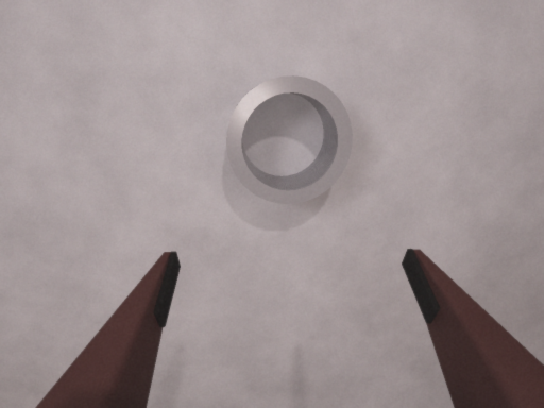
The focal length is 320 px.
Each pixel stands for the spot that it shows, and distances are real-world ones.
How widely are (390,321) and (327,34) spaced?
315 millimetres

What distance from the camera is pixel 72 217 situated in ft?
0.995

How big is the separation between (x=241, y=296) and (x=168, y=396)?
0.165 meters

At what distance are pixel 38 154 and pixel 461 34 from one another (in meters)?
0.386

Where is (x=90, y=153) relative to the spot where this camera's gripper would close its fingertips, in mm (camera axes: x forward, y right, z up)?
(154, -170, 67)

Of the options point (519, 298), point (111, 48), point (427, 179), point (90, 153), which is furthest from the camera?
point (519, 298)

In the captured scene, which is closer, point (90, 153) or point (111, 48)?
point (111, 48)

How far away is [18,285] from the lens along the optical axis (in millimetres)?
321

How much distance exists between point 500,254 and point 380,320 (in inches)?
6.01

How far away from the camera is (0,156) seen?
280 millimetres

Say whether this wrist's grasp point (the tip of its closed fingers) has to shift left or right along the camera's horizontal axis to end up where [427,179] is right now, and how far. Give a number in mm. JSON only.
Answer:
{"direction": "right", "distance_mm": 148}

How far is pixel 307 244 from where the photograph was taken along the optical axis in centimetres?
33.5

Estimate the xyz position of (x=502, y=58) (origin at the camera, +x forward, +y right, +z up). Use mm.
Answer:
(289, 208, 131)

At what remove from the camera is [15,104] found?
0.878 ft

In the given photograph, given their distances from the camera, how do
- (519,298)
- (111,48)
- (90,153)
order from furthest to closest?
(519,298) → (90,153) → (111,48)

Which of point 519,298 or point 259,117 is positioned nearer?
point 259,117

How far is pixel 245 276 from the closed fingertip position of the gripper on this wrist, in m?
0.219

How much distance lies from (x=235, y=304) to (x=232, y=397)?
13.7 centimetres

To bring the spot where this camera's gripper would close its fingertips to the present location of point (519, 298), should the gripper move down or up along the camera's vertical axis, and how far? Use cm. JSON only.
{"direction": "down", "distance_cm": 9.0}

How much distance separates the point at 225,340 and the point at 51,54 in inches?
12.67

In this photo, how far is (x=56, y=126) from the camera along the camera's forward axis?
0.276m

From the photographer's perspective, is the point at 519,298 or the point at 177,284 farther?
the point at 519,298

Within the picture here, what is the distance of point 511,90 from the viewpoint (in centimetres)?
30.0

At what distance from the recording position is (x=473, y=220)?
0.342 meters

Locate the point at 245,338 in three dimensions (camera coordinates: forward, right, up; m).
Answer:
(0.367, -0.030, -0.154)

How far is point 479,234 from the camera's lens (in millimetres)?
348

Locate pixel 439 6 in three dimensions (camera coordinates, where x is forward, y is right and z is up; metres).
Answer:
(0.271, 0.142, 0.167)
